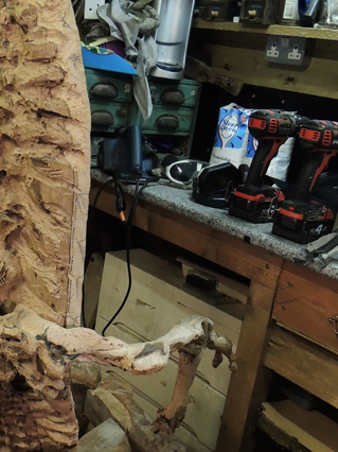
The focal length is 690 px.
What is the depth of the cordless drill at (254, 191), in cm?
152.6
